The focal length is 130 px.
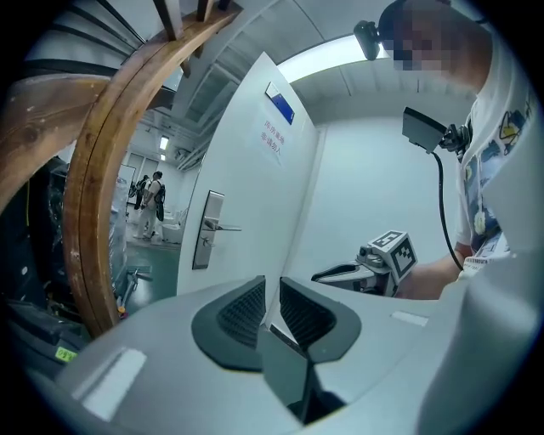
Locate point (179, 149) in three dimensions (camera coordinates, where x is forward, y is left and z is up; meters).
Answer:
(3.605, 3.217, 2.293)

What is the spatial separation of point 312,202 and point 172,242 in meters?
3.454

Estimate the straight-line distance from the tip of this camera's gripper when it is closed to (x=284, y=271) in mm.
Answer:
1087

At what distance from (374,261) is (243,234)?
1.860 ft

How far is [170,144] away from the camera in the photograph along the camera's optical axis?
3337 millimetres

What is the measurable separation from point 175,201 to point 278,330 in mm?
5064

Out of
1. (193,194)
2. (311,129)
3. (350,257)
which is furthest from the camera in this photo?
(311,129)

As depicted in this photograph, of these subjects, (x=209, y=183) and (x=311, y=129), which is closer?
(x=209, y=183)

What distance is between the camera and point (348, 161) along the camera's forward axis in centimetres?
91.9

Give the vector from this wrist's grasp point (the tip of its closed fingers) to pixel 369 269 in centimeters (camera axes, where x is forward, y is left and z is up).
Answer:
(7.3, -16.1, -4.1)

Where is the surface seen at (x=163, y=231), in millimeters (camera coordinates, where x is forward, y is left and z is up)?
(2570, 2650, -387)

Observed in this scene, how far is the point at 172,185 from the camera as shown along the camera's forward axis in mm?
3874

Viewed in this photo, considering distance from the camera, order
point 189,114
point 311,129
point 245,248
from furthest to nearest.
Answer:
point 189,114, point 311,129, point 245,248

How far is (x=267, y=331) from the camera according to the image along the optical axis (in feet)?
3.283

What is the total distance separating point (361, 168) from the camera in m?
0.854

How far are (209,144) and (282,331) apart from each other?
1.497 m

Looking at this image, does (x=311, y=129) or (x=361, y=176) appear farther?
(x=311, y=129)

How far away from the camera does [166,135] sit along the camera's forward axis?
2.777 metres

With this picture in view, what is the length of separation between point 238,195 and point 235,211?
2.82 inches

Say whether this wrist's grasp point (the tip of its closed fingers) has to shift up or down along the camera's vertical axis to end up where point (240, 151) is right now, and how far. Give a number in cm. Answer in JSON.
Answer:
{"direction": "up", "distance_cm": 33.8}

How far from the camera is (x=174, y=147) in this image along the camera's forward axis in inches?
139.52

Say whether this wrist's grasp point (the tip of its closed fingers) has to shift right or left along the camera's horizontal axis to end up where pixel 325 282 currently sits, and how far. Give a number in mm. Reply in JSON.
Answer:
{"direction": "right", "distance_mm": 79}

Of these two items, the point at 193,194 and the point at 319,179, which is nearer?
the point at 193,194

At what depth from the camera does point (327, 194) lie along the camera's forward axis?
3.267ft

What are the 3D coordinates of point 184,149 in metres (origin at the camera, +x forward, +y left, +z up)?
(3.609, 3.035, 2.297)

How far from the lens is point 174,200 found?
406.8 centimetres

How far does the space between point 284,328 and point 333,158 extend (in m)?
1.599
